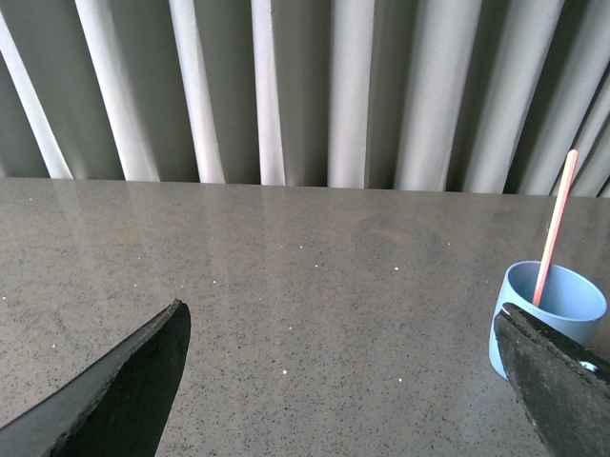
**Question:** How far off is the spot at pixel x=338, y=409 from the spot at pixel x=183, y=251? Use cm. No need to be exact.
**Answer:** roughly 33 cm

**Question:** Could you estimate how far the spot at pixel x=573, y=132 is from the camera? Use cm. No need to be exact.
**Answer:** The depth is 65 cm.

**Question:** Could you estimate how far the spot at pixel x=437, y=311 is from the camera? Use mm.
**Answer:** I'd say 448 mm.

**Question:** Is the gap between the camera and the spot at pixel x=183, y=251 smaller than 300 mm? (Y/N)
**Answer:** N

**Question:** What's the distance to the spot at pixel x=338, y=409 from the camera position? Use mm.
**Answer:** Estimated at 341 mm.

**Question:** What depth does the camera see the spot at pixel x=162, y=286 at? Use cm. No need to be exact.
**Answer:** Close to 49 cm.

